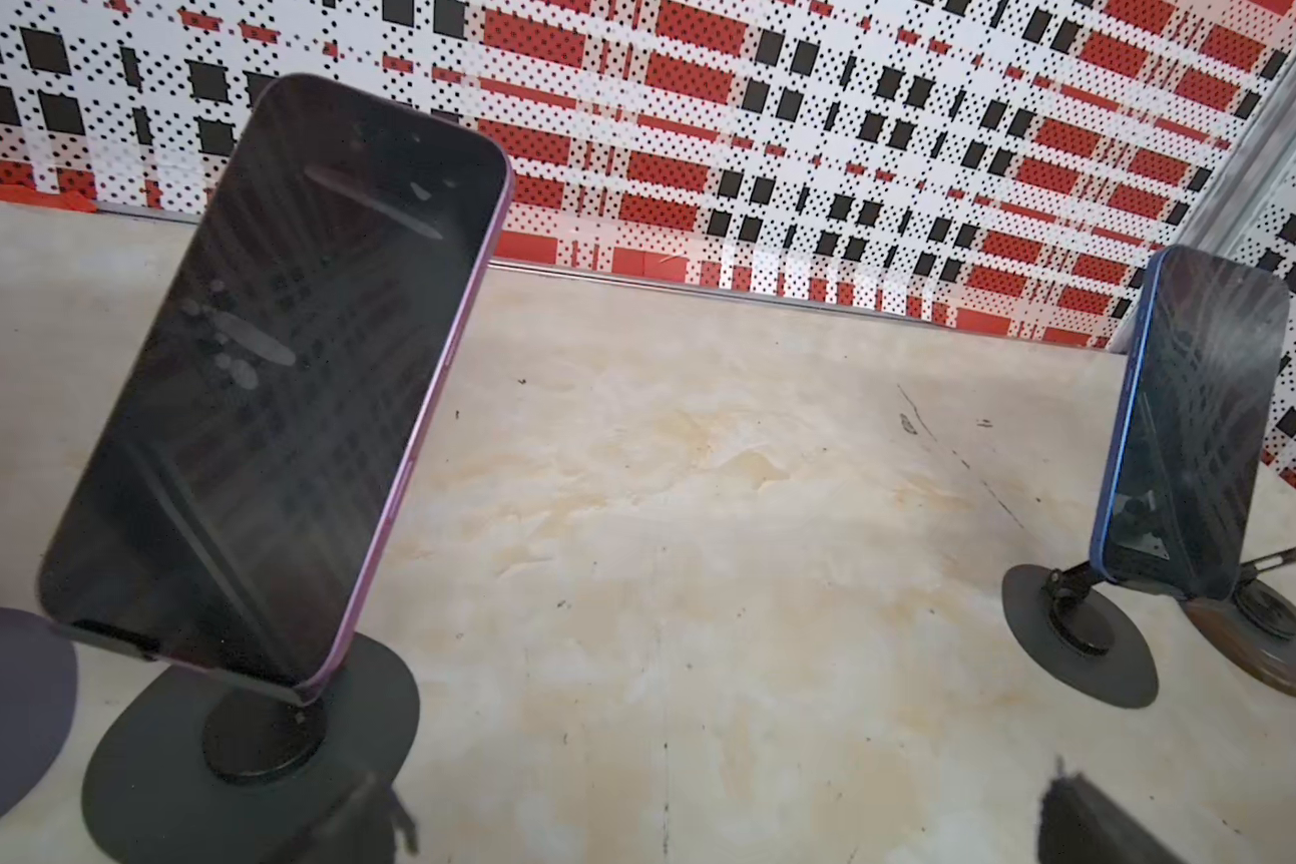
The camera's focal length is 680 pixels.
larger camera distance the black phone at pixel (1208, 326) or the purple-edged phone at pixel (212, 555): The black phone
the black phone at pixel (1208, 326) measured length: 5.8 in
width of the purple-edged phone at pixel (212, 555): 2.8 in
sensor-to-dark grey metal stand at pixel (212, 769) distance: 7.9 in
